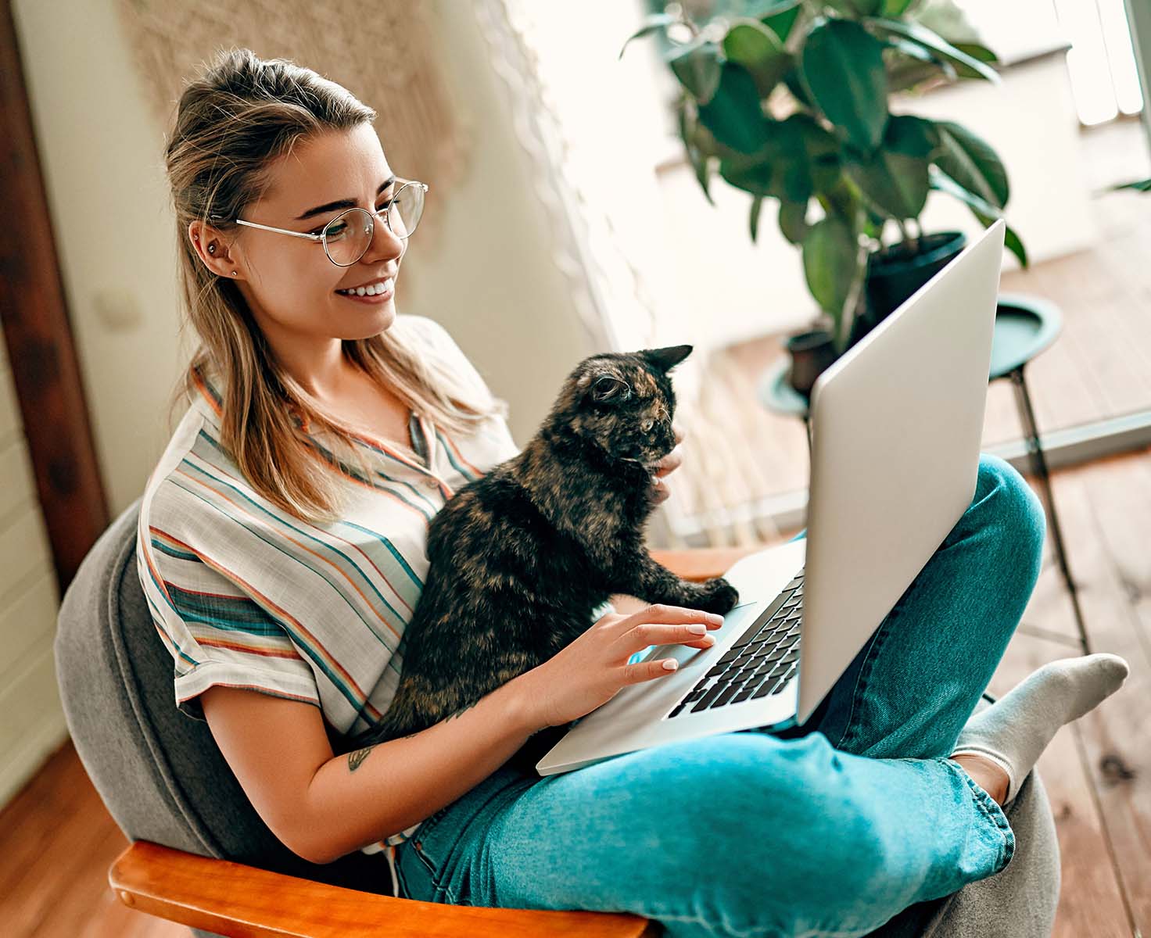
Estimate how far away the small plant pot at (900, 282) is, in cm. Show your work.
Endpoints: (849, 338), (966, 237)
Actual size ≈ 30.6 cm
Size in pixels = √((966 − 849)² + (338 − 237)²) = 155 px
Focal length ≈ 990 px
Distance from the camera = focal length × actual size / size in pixels = 990 × 30.6 / 155 = 195.4 cm
